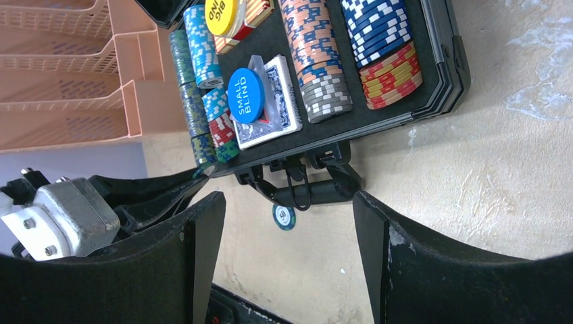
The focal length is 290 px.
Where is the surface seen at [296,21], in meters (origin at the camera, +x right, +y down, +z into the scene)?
(0.004, -0.107, 0.215)

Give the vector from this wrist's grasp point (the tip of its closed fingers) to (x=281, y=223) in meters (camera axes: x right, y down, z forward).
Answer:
(-0.012, 0.057, 0.222)

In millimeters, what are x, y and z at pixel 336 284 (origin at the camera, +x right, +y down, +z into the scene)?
(49, 131, 325)

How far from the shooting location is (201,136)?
364 millimetres

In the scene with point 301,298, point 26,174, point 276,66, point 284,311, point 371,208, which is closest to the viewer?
point 371,208

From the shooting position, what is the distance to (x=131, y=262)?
0.064 meters

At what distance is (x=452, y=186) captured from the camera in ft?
0.728

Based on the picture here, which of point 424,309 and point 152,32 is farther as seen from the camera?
point 152,32

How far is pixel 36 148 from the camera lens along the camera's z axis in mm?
538

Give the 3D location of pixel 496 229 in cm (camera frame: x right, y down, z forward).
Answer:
(14.5, 4.5, 20.5)

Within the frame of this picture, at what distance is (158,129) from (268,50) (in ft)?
0.895

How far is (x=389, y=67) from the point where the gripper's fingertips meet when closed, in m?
0.101

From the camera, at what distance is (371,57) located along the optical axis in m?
0.182

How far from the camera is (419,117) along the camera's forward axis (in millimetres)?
181

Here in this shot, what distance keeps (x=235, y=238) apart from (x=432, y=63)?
38.3cm

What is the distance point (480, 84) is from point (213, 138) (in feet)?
0.851

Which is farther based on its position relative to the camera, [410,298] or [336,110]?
[336,110]

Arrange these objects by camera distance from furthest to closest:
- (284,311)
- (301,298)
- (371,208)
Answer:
1. (284,311)
2. (301,298)
3. (371,208)

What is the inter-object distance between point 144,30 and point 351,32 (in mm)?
438

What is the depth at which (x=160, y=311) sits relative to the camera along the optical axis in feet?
0.254

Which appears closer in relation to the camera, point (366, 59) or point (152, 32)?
point (366, 59)

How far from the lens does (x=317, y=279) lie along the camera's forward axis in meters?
0.345

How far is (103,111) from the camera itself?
26.15 inches

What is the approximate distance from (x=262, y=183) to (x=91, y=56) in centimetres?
45.5

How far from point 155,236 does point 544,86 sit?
0.224 m

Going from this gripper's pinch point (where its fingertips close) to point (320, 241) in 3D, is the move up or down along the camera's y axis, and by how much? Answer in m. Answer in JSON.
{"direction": "down", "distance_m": 0.070}

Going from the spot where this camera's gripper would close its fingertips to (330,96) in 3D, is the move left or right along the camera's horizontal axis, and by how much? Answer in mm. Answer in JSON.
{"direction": "right", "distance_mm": 29}
